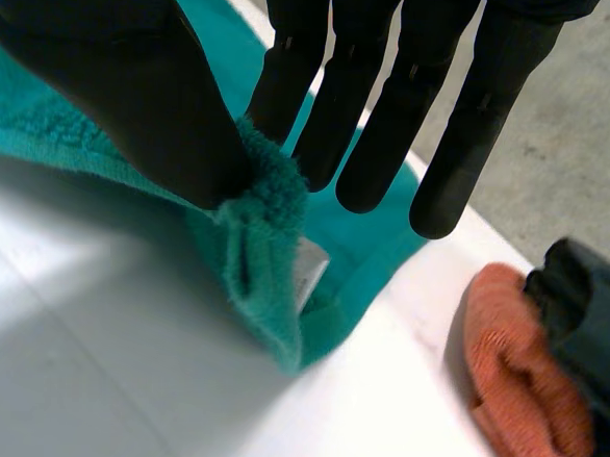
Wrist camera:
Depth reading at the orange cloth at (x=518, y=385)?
20.3 centimeters
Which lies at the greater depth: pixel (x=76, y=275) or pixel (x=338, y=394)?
pixel (x=338, y=394)
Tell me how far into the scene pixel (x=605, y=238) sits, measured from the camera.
51.9 centimeters
